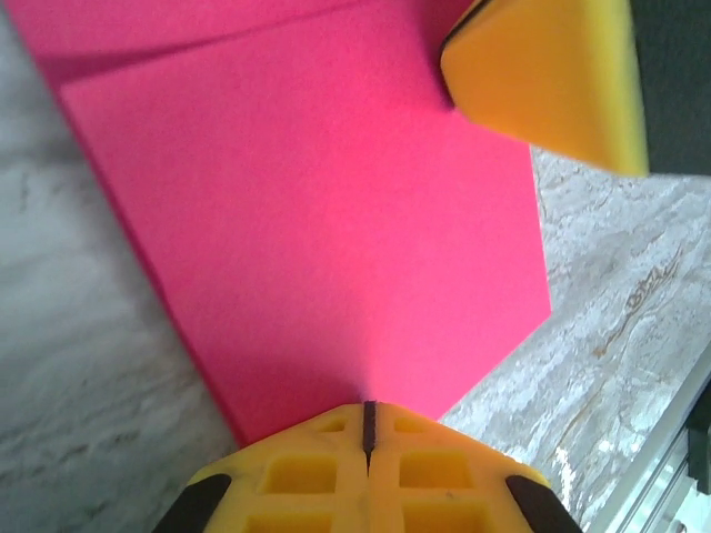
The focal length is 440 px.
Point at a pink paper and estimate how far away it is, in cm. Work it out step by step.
Position in the image: (334, 233)
Endpoints: (268, 29), (357, 400)
Size in pixels = √((357 - 268)² + (400 - 29)²) = 382 px
Physical size ≈ 7.0 cm
Distance = focal length · physical size / size in pixels = 440 · 7.0 / 382 = 8.1 cm
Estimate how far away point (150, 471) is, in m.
0.070
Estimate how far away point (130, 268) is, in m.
0.063
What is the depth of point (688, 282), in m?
0.204
